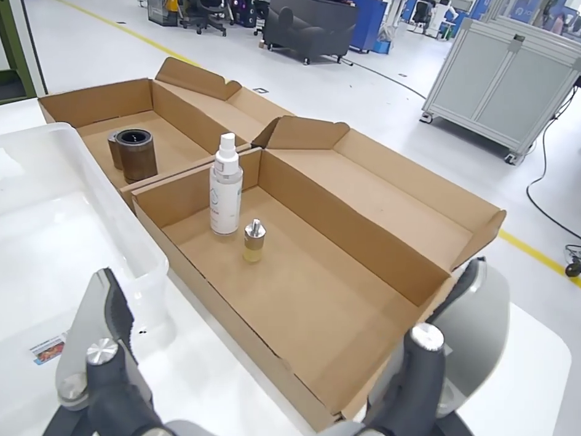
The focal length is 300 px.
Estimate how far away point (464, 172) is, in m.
2.069
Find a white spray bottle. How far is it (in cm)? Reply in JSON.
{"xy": [224, 189], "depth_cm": 35.3}
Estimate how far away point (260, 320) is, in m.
0.329
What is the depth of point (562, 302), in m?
1.297
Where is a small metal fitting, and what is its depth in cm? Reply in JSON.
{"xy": [254, 241], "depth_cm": 35.9}
